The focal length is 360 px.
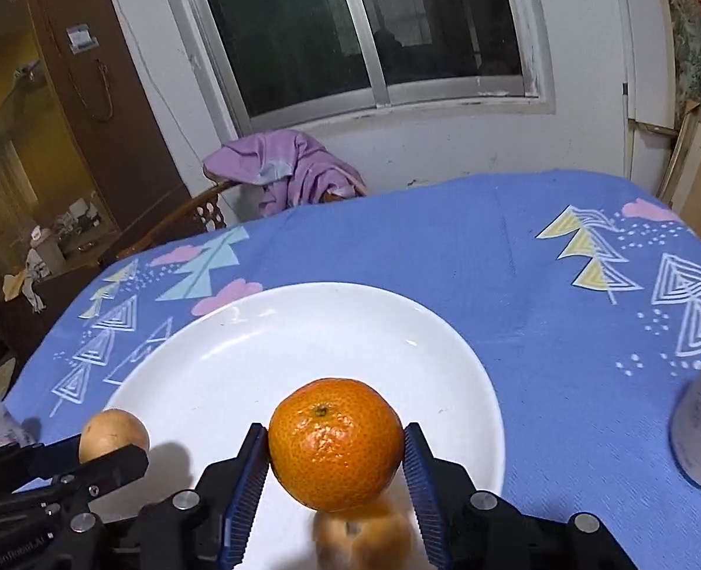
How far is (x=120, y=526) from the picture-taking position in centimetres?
5.8

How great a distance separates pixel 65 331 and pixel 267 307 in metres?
0.39

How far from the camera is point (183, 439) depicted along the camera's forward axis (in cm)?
21.0

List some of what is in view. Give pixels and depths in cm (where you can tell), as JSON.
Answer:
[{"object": "dark window", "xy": [370, 24]}, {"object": "wooden chair", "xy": [196, 207], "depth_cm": 103.5}]

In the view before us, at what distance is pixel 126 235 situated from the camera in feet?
3.21

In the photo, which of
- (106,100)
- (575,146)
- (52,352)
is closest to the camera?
(52,352)

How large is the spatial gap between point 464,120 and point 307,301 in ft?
3.45

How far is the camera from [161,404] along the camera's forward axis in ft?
0.76

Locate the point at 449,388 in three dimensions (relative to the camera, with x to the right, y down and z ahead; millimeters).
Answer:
(53, 54, 182)

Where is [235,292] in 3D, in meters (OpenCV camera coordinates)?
(-0.115, 0.006, 0.348)

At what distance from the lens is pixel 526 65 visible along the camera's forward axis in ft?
3.20

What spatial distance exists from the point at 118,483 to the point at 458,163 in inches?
48.52

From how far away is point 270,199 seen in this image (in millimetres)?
1000

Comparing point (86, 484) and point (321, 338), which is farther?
point (321, 338)

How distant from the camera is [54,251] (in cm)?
97.1

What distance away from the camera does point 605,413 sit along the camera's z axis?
0.16m

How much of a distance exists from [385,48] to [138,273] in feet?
3.55

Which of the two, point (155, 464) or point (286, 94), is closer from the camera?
point (155, 464)
